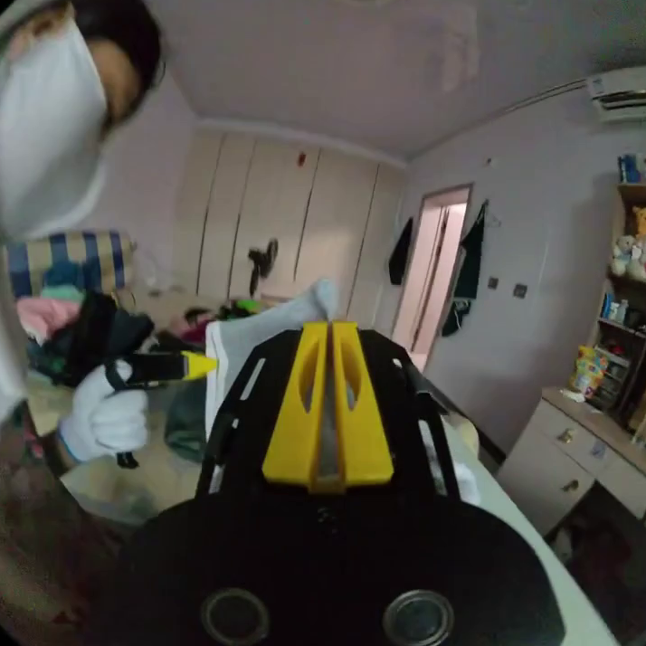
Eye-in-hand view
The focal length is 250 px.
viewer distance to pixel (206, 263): 324.2 cm
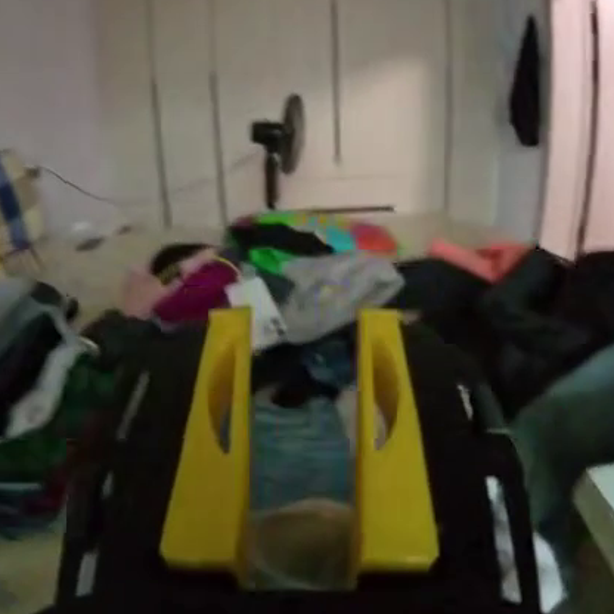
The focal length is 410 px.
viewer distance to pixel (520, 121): 244.4 cm
